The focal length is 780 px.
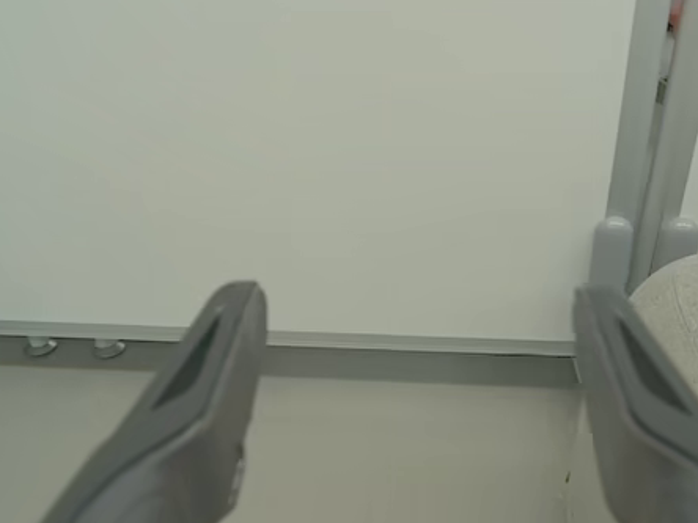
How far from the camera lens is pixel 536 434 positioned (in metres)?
0.829

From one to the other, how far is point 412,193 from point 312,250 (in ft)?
0.415

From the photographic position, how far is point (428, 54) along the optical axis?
71.6 cm

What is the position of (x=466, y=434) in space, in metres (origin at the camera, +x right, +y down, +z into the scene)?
(0.127, 0.188, 0.834)

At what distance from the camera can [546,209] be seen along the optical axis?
2.548ft

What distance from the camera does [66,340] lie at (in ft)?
3.321

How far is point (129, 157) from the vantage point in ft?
2.624

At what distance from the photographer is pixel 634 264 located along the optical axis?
30.98 inches

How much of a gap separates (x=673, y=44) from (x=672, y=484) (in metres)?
0.710

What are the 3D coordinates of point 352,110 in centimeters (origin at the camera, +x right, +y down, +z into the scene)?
(0.4, -14.7, 75.1)

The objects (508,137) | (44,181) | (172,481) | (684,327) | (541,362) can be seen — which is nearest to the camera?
(172,481)

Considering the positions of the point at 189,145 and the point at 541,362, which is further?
the point at 541,362

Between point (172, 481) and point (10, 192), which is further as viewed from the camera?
point (10, 192)

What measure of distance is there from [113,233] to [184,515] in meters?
0.798

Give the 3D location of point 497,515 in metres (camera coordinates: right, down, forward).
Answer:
(0.142, 0.243, 0.733)

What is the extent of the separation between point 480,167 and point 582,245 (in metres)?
0.139

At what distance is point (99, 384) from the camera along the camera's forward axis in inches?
36.75

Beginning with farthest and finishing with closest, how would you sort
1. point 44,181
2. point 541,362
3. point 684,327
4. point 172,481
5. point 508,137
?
point 541,362 → point 44,181 → point 508,137 → point 684,327 → point 172,481

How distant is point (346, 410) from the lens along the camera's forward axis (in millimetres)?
876

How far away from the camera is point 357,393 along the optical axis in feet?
2.955

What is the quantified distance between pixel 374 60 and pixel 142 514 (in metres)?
0.685

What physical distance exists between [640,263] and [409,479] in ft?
1.068
